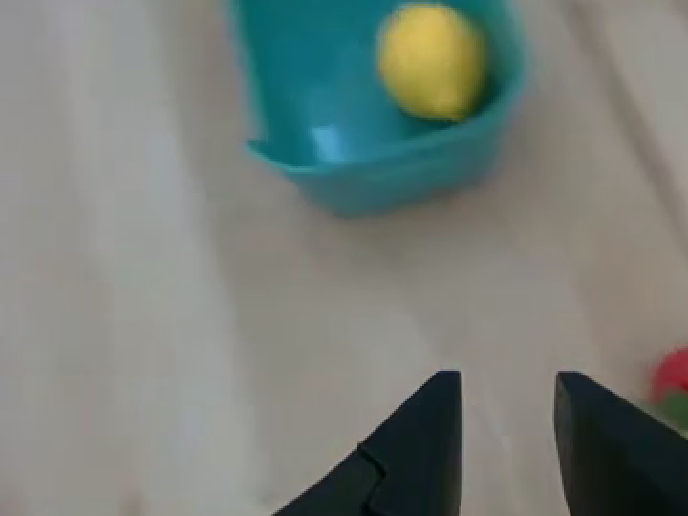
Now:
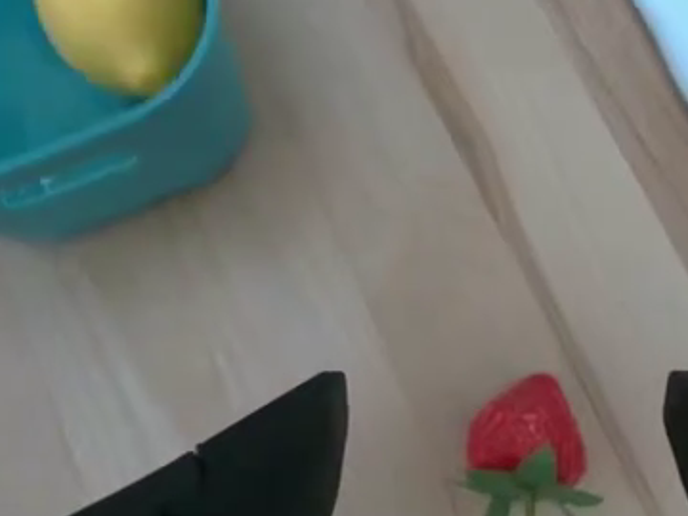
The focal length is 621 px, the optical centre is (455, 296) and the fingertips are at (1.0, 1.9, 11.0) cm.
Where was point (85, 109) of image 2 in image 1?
[381, 127]
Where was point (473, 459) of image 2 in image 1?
[658, 390]
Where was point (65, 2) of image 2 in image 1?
[401, 55]
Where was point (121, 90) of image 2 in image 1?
[423, 114]
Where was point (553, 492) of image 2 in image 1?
out of view
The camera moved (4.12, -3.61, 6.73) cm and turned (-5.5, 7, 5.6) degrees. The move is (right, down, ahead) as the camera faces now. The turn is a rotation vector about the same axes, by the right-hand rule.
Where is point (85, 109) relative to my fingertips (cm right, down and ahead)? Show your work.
Same point in image 1: (381, 127)
Lens distortion: small
Without the rotation = (381, 127) rotated by (5.5, -7, -5.6) degrees = (279, 68)
Parallax in x = 279 - 85 = 194 px
Pixels from centre = 279 - 455 = -176 px
Depth = (focal length × move right - pixels from centre × move ahead) / parallax = (621 × 4.12 - (-176) × 6.73) / 194 = (2558.52 - (-1184.48)) / 194 = 3743 / 194 = 19.3 cm
Right of the camera ≈ -11.7 cm
Down from the camera ≈ -5.9 cm
Offset = (right, down, depth) - fingertips = (-11.7, -5.9, 19.3) - (1.0, 1.9, 11.0) = (-12.7, -7.8, 8.3) cm
Is that point where the fingertips would close? no
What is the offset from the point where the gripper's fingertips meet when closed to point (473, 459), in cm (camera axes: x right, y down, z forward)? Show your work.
Same point in image 1: (658, 390)
Lens distortion: small
Without the rotation = (658, 390) rotated by (5.5, -7, -5.6) degrees = (581, 312)
Parallax in y = 312 - 459 = -147 px
Pixels from centre = 312 - 296 = 16 px
Depth = (focal length × move down - pixels from centre × move ahead) / parallax = (621 × (-3.61) - 16 × 6.73) / (-147) = (-2241.81 - 107.68) / (-147) = -2349.49 / (-147) = 16.0 cm
Right of the camera = (x - centre x) × depth / focal length = (473 - 455) × 16.0 / 621 = 0.5 cm
Down from the camera = (y - centre y) × depth / focal length = (459 - 296) × 16.0 / 621 = 4.2 cm
Offset = (right, down, depth) - fingertips = (0.5, 4.2, 16.0) - (1.0, 1.9, 11.0) = (-0.5, 2.3, 5.0) cm
Is that point where the fingertips would close? no
